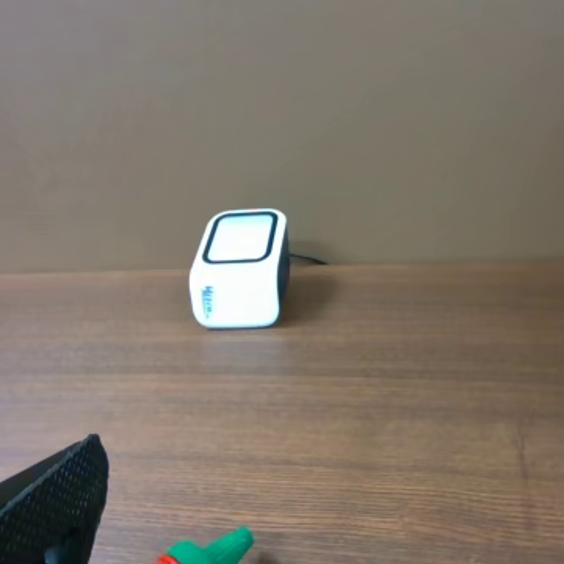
Should the hand be moved left or right to match up with the white barcode scanner at [240, 268]?
left

How much farther forward along the tool axis is the white barcode scanner at [240, 268] than the fingertips? Measure in meters. A rough figure will do.
0.39 metres

